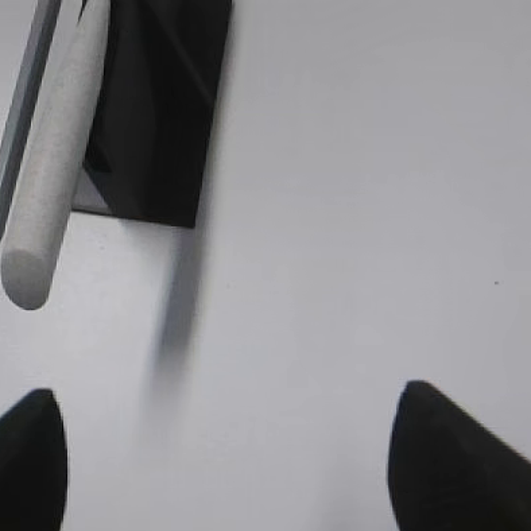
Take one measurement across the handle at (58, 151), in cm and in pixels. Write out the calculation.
True size ~ 1.9 cm
Edges: (31, 145), (82, 158)
Apparent size = sqrt((82 - 31)**2 + (158 - 145)**2) = 53 px
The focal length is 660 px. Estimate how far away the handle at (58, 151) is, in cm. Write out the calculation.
Depth = focal length * true size / apparent size = 660 * 1.9 / 53 = 23.7 cm
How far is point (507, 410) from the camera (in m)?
0.370
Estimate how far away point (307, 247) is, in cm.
39.0
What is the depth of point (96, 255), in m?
0.390
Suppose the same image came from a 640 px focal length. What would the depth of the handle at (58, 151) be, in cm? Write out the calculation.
Depth = focal length * true size / apparent size = 640 * 1.9 / 53 = 22.9 cm
